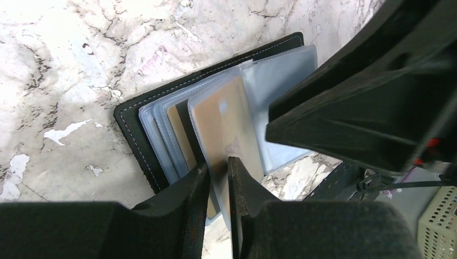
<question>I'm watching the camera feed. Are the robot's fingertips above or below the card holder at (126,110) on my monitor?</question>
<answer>Below.</answer>
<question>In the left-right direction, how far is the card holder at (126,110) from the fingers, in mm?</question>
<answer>48 mm left.</answer>
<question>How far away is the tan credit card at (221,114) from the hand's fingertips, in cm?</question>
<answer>3.0 cm.</answer>
